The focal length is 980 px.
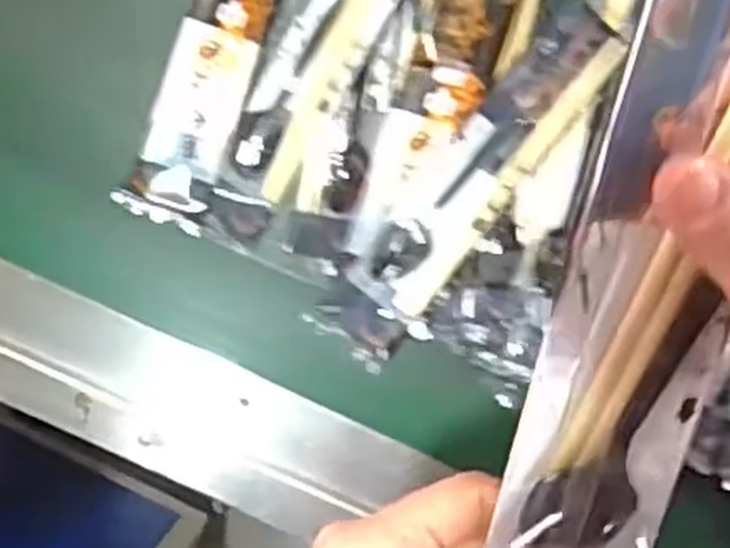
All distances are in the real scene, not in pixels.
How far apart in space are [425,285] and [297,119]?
4.97 inches

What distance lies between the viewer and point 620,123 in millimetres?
240

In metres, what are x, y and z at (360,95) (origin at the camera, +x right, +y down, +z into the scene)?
(-0.002, -0.104, 0.576)

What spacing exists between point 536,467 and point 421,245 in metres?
0.283

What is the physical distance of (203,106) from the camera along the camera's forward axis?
58.0 centimetres

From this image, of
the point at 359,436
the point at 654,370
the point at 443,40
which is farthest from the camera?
the point at 359,436

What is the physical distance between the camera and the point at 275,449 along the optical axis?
61.7 cm

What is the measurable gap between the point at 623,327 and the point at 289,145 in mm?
360

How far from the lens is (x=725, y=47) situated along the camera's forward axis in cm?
22.8

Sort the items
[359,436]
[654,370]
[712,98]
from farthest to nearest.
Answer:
[359,436]
[654,370]
[712,98]

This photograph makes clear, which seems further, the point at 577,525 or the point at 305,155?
the point at 305,155

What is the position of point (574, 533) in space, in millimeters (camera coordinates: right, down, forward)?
(60, 74, 276)

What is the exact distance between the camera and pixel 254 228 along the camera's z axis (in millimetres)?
600

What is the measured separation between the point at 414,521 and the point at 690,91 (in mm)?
143

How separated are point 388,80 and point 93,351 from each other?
260mm

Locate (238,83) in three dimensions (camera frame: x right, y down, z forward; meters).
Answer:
(-0.074, -0.111, 0.581)

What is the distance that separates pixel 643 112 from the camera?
0.780 feet

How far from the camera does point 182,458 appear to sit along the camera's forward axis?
0.612 meters

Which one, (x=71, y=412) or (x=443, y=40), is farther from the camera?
(x=71, y=412)

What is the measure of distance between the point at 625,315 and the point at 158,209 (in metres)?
0.385

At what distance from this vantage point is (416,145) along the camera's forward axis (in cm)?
55.7

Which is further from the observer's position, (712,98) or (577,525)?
(577,525)

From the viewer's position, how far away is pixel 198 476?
61.2 cm
